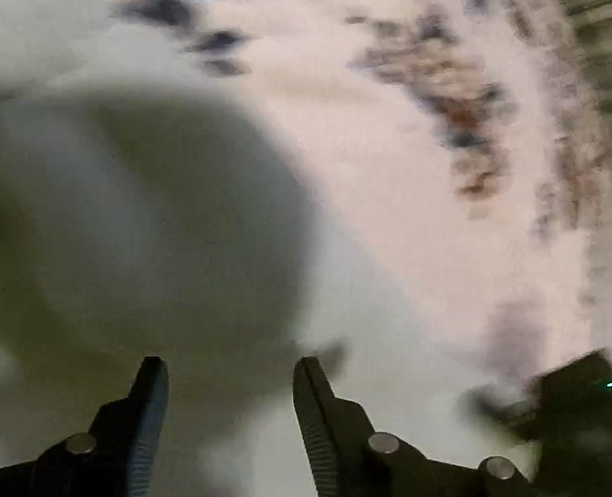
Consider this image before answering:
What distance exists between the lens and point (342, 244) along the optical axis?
0.781ft

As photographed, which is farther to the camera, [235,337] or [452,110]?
[452,110]

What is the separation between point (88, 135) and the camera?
0.481 ft

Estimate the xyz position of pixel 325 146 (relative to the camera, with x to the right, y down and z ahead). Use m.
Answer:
(0.013, -0.060, 0.235)

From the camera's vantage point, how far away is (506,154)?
0.411 m

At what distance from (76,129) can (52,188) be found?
2.8 centimetres

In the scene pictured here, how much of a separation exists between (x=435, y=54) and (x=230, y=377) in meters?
0.322

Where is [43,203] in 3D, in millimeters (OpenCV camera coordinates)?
(-102, -19, 134)

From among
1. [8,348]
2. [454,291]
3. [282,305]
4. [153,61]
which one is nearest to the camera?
[8,348]

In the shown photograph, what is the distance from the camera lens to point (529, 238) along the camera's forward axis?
0.448m

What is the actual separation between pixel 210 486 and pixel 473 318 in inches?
10.59

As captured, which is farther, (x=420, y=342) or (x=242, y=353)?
(x=420, y=342)

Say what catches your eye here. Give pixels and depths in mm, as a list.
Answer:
- bedspread (323, 33): 240 mm
- pants (67, 222): 141 mm

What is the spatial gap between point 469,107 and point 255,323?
308 mm

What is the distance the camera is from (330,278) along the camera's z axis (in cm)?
23.0

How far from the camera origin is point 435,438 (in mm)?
309

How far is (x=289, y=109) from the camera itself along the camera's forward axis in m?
0.218

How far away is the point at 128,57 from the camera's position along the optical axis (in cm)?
15.7
